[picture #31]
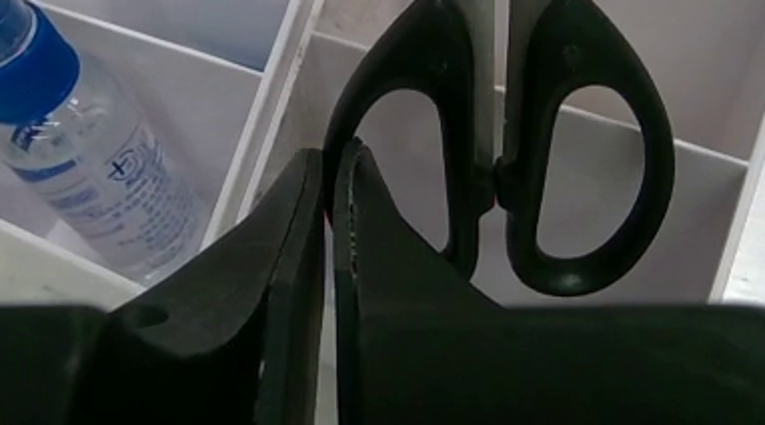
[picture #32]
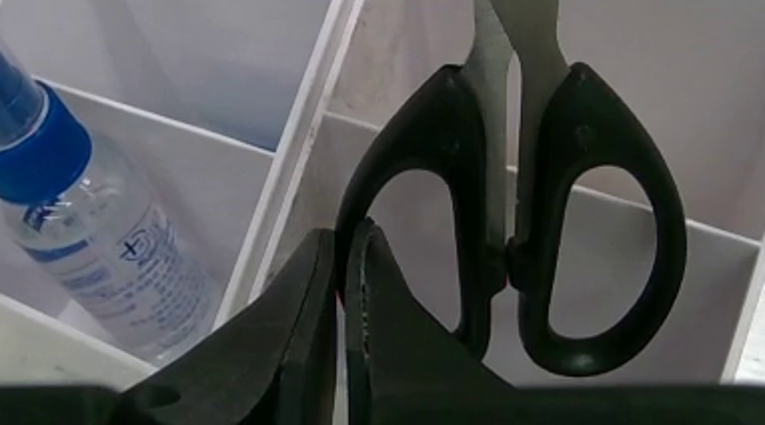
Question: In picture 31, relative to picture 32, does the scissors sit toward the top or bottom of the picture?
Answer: top

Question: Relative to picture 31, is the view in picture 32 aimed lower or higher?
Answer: higher

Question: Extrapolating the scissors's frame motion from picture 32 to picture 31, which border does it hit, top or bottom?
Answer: top

